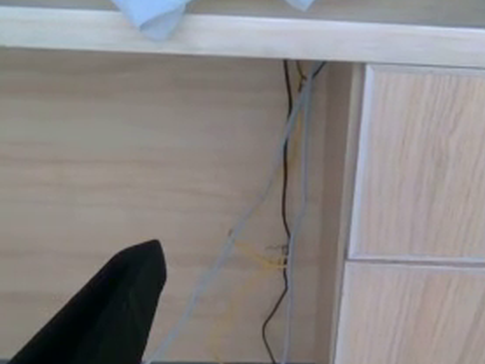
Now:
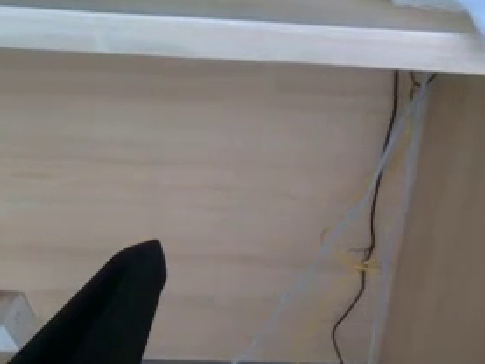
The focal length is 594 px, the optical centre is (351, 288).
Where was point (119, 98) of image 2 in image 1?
[17, 96]
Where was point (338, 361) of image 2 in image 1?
[270, 359]
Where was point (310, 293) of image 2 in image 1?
[236, 291]
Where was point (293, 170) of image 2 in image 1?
[202, 167]
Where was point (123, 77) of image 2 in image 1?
[17, 74]
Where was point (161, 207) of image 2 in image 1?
[75, 206]
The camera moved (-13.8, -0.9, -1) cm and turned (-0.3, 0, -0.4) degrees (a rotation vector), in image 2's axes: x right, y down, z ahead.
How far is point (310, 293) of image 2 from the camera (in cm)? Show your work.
In image 1: (236, 291)
Lens distortion: small
Corrected for the turn = (236, 291) rotated by (0.3, 0, 0.4) degrees = (236, 287)
Parallax in x = 236 - 310 = -74 px
Pixels from centre = 236 - 351 = -115 px
Depth = (focal length * move right - pixels from centre * move ahead) / parallax = (594 * (-13.8) - (-115) * (-1)) / (-74) = (-8197.2 - 115) / (-74) = -8312.2 / (-74) = 112.3 cm
